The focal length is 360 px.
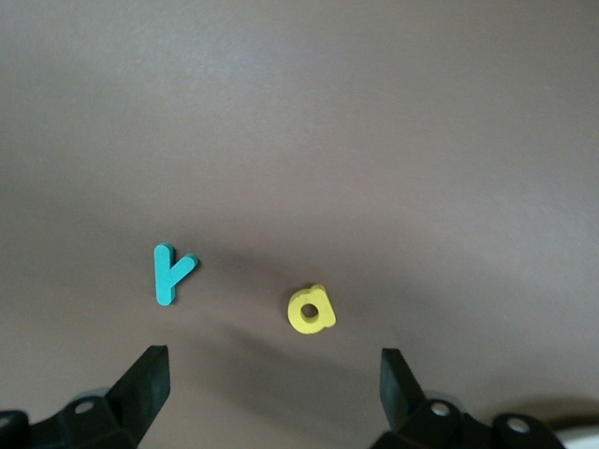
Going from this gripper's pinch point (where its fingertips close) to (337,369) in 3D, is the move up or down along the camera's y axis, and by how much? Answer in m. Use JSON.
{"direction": "down", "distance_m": 0.028}

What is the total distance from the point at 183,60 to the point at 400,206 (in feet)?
0.463

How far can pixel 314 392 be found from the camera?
0.222 m

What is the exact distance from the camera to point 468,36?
7.50 inches

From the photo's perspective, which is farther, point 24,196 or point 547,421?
point 547,421

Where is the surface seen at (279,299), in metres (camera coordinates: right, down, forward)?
(-0.013, 0.043, 0.212)

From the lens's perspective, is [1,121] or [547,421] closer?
[1,121]

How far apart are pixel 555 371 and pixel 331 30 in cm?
24.1

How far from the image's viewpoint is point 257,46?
19.0 centimetres

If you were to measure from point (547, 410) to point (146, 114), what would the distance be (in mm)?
297

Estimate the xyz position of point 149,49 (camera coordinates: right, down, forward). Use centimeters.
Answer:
(-8.0, -9.3, 18.9)

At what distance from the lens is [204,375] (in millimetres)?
219

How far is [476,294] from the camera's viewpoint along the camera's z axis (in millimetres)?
213

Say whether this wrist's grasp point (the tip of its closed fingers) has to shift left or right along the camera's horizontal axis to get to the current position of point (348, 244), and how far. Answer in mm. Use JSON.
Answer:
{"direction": "right", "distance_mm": 37}

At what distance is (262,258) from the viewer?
0.208m

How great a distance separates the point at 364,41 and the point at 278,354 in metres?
0.183

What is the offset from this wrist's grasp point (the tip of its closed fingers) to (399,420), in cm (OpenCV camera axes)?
(4.3, 0.5, -4.5)

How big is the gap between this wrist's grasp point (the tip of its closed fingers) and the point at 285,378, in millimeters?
65

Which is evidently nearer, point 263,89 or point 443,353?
point 263,89

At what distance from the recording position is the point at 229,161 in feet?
0.653

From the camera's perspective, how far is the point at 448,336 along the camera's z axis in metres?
0.217

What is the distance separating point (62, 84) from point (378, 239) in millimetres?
191

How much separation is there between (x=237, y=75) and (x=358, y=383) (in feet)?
0.631

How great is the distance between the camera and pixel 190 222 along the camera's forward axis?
0.669 ft

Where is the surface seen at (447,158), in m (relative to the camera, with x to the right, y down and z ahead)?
(0.081, -0.037, 0.200)
